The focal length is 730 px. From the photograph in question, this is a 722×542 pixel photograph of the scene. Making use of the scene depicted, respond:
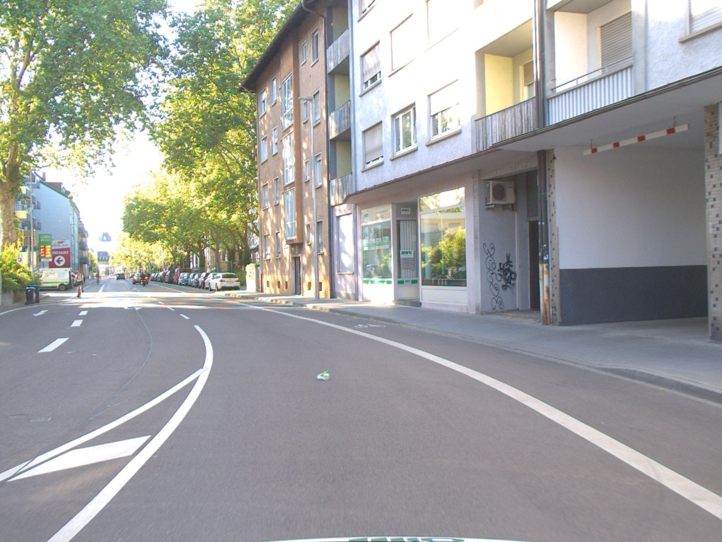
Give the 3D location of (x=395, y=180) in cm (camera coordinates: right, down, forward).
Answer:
(107, -272, 2293)

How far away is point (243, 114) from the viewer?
56.5m

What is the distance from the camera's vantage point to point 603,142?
587 inches

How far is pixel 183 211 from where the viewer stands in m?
74.6

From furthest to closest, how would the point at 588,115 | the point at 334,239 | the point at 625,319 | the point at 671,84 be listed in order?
1. the point at 334,239
2. the point at 625,319
3. the point at 588,115
4. the point at 671,84

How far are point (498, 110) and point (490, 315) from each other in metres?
4.91

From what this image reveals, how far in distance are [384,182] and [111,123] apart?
110ft

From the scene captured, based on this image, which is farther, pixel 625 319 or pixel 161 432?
pixel 625 319

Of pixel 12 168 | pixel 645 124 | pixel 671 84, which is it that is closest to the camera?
pixel 671 84

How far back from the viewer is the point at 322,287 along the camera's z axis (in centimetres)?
3388

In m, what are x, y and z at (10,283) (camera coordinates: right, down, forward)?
(-19.83, 0.68, 41.45)

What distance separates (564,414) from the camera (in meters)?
7.30

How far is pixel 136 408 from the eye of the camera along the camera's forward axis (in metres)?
7.74

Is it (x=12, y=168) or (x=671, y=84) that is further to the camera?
(x=12, y=168)

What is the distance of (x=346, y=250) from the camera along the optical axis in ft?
102

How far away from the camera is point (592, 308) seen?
16420 mm

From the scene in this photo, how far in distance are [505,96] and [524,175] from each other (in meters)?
2.11

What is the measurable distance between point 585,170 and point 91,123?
44500 mm

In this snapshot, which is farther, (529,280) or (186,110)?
(186,110)

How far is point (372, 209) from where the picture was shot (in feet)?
90.0

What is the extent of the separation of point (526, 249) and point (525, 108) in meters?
4.17

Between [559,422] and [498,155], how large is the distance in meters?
11.8

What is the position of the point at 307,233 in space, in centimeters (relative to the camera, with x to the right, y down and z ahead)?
(-265, -176, 3625)
